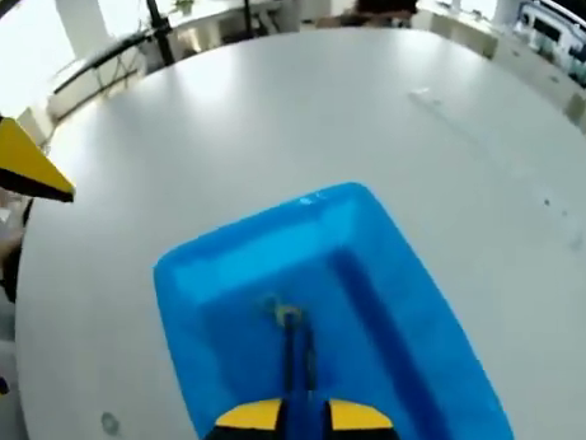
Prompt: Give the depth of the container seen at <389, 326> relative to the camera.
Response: approx. 14.4 cm

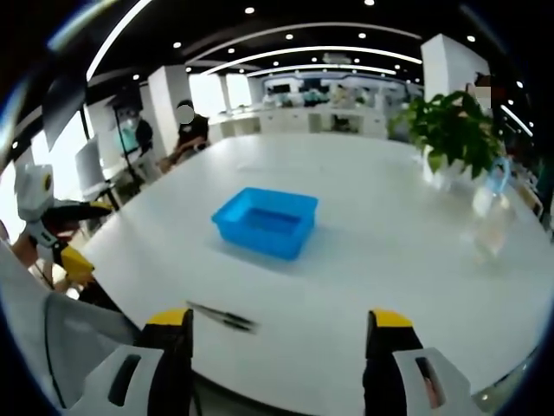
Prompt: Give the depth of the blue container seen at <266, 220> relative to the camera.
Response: approx. 38.0 cm

